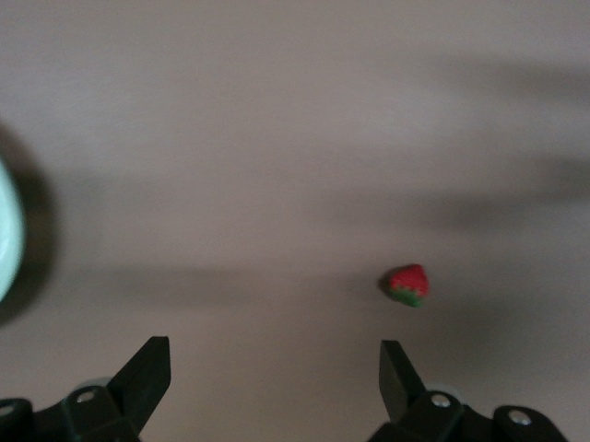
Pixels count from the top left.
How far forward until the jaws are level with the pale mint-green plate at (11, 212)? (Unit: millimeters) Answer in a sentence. To be level with the pale mint-green plate at (11, 212), the gripper must still advance 95 mm.
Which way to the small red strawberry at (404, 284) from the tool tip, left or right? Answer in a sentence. For alignment with the small red strawberry at (404, 284), the direction of travel is right.
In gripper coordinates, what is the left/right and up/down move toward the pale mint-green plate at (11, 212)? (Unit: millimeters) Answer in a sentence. To line the gripper up with the pale mint-green plate at (11, 212) in its own frame, it should move 195 mm left and 63 mm up.
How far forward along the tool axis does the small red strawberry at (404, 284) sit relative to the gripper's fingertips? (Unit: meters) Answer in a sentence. The remaining forward travel before the fingers are even with the small red strawberry at (404, 284) is 0.139 m.
